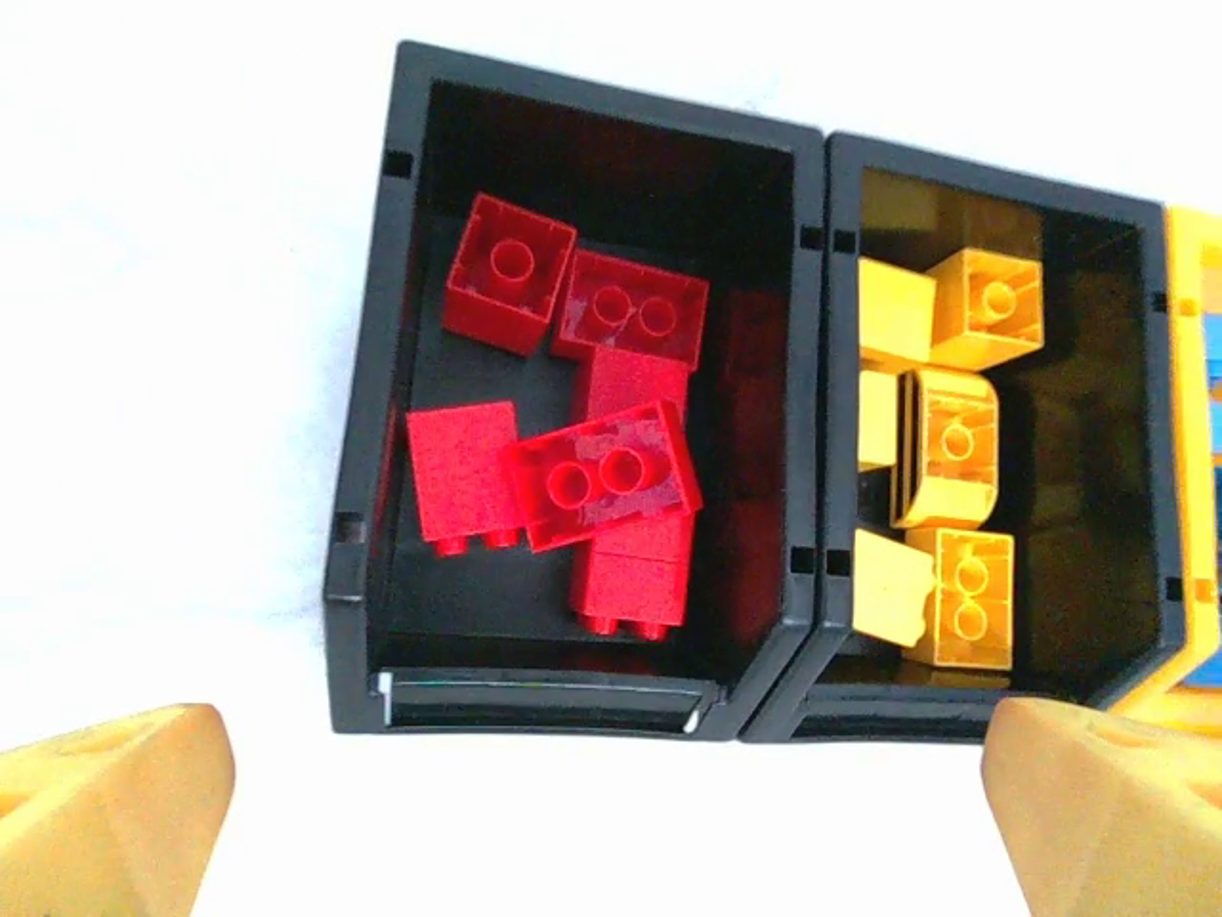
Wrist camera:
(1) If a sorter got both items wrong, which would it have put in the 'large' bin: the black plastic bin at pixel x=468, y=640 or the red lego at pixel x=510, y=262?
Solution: the red lego
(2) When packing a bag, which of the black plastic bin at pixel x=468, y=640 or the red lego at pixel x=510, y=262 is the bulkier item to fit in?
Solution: the black plastic bin
